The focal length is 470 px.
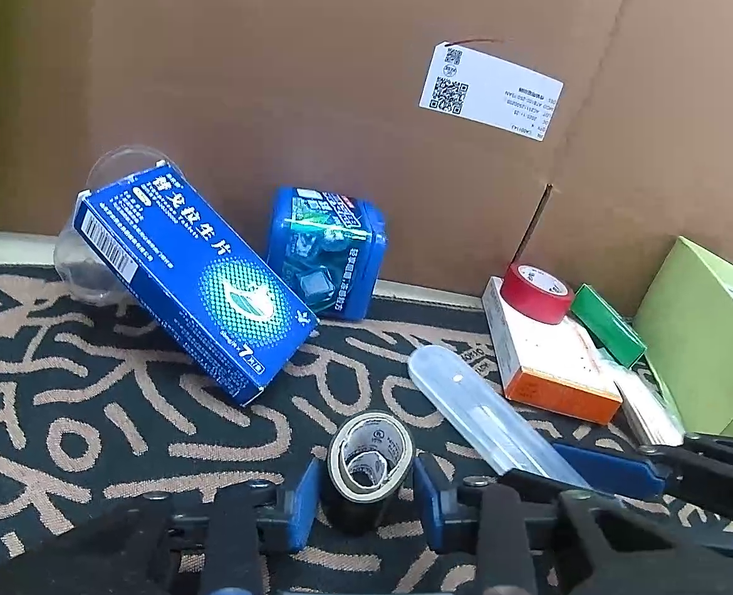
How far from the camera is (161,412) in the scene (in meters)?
0.17

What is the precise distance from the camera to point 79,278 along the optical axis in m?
0.20

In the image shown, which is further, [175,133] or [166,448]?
[175,133]

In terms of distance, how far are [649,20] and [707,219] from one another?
0.593 feet

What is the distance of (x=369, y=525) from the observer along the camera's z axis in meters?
0.15

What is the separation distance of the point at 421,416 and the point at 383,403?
0.02 metres

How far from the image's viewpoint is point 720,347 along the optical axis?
239 mm

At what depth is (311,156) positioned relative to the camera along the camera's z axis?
258 millimetres

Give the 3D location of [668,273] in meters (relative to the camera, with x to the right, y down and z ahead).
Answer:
(0.242, -0.026, 0.319)

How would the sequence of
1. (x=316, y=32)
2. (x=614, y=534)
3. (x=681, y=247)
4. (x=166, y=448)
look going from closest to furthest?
(x=614, y=534) < (x=166, y=448) < (x=316, y=32) < (x=681, y=247)

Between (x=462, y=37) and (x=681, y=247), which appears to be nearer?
(x=462, y=37)

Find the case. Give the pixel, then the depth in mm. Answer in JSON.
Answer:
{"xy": [483, 415], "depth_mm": 211}

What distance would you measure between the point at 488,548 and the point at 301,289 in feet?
0.61

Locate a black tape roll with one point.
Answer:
(367,472)

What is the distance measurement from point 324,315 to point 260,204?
0.08 metres

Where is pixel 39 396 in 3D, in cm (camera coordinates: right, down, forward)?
(-13.3, 3.6, 15.3)

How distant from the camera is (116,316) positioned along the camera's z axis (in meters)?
0.21

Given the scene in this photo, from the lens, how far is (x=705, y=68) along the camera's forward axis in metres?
0.24

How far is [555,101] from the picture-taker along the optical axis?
251 mm
